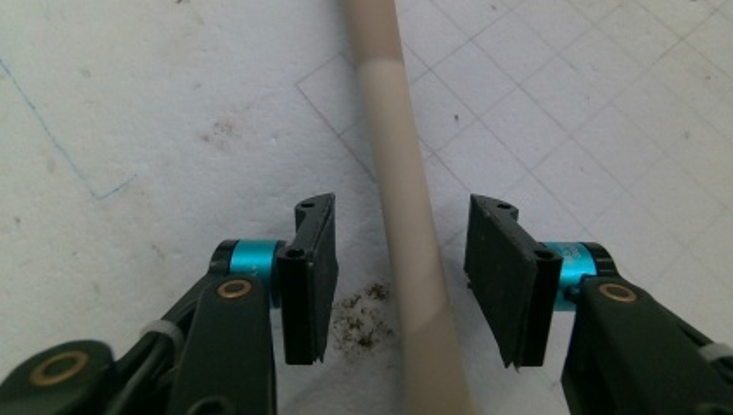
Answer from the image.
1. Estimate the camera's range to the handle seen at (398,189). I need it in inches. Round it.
Close to 4in.
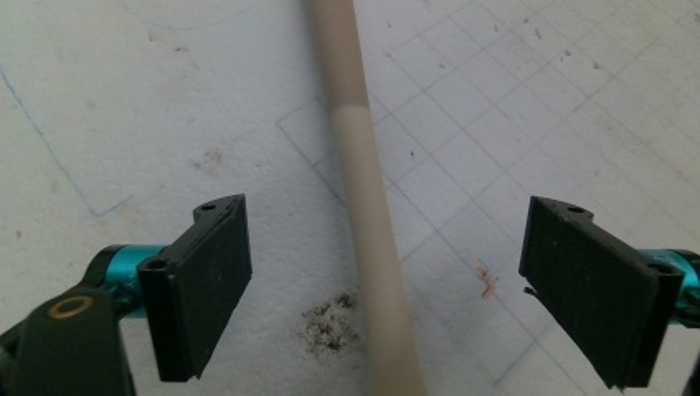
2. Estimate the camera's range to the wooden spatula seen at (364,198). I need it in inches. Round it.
Close to 5in.
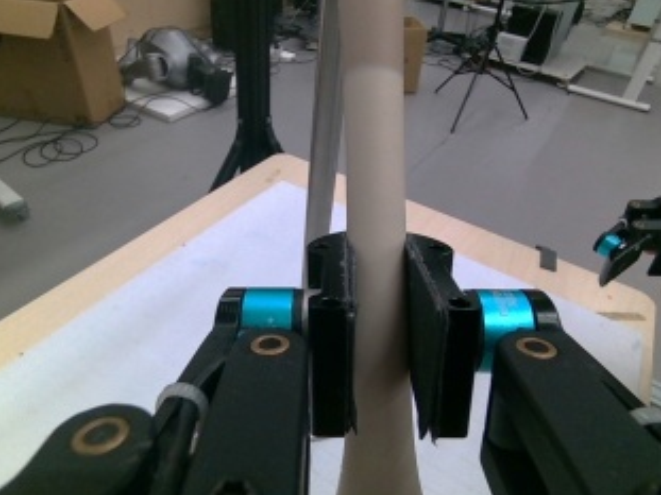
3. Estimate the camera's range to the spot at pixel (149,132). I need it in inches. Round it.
Close to 83in.
